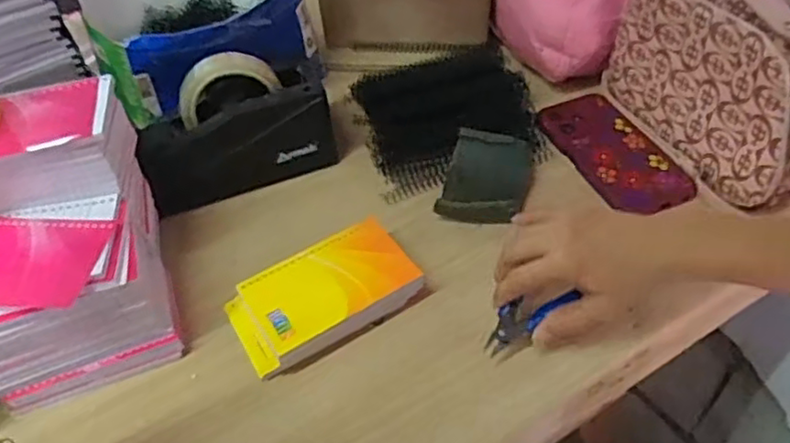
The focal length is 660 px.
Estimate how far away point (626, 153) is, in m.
0.644
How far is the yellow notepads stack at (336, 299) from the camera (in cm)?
54.1
